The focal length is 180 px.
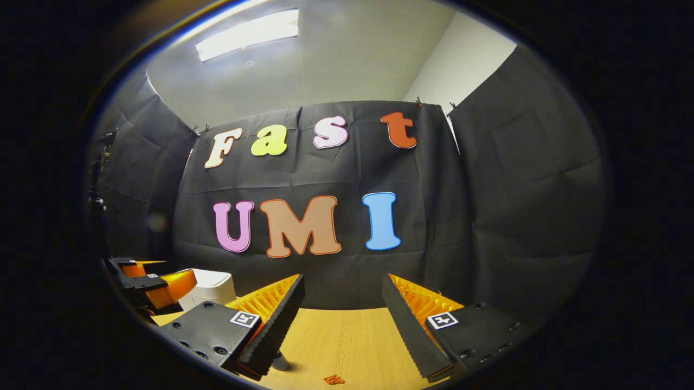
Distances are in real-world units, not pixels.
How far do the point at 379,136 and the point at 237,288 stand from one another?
1226mm

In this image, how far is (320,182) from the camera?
0.824 m

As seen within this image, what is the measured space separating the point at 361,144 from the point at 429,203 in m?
0.486

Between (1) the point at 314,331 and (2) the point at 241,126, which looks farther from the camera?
(2) the point at 241,126

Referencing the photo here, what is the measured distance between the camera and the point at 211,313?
0.061 m

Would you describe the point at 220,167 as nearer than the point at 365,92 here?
Yes

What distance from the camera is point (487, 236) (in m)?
0.664

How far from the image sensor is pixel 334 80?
5.062 feet

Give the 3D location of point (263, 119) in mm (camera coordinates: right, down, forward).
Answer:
(-540, -729, 1001)

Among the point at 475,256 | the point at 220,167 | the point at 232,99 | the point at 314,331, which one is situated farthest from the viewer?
the point at 232,99

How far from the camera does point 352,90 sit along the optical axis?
5.680ft

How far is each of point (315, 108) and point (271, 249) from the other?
1017 millimetres

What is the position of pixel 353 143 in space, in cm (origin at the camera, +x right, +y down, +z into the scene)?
(6.2, -40.6, 87.7)

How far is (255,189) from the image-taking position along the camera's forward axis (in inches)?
32.94

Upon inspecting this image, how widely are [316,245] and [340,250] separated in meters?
0.111

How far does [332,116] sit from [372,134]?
295 millimetres

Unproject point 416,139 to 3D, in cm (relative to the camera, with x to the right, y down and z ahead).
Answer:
(43.2, -47.3, 88.8)

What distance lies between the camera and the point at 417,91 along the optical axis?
142.2 centimetres

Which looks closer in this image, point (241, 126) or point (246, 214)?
point (246, 214)

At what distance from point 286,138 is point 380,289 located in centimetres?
103.5

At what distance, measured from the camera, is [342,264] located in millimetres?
756

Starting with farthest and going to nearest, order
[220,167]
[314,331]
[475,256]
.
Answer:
[220,167] > [475,256] > [314,331]

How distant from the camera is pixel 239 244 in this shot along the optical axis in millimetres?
782
